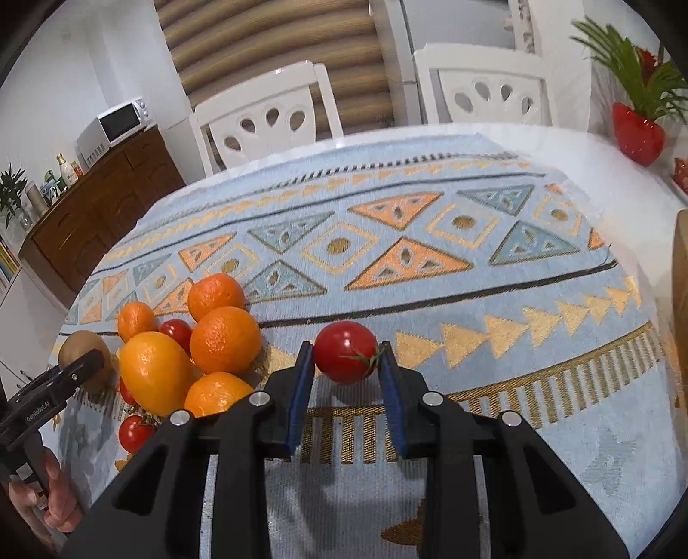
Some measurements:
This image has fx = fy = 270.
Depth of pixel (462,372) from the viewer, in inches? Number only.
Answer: 5
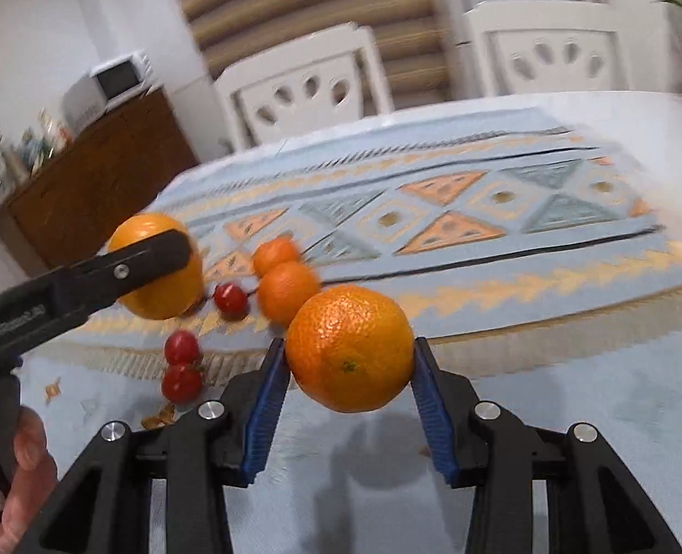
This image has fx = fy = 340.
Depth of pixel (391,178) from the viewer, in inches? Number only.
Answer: 13
